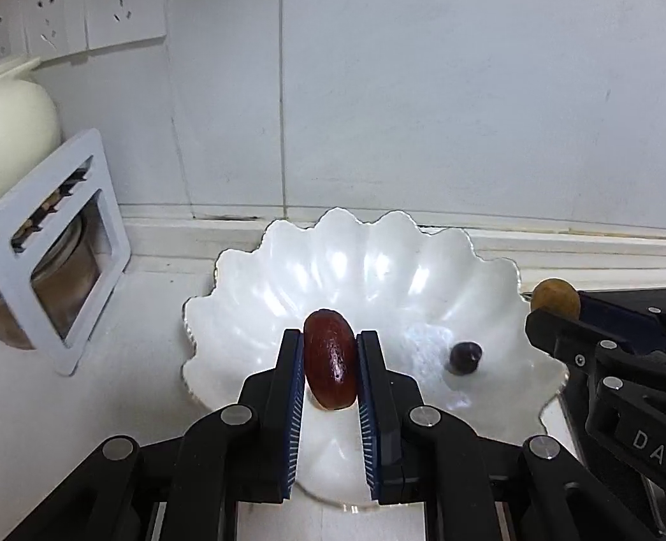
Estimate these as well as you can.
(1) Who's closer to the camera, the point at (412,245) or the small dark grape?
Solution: the small dark grape
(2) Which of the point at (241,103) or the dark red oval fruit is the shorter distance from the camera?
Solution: the dark red oval fruit
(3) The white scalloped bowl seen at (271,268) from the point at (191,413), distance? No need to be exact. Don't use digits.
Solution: one hundred forty-five millimetres
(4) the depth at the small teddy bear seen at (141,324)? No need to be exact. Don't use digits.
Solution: small teddy bear not found
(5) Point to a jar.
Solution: (60,255)
